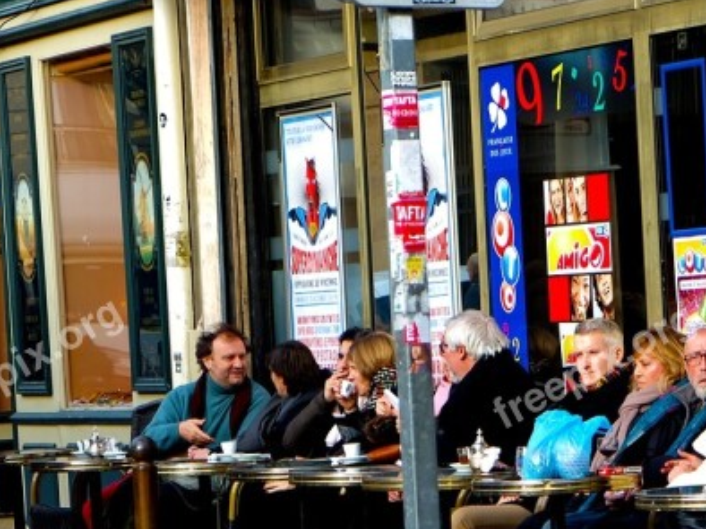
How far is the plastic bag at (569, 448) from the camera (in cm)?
955.5
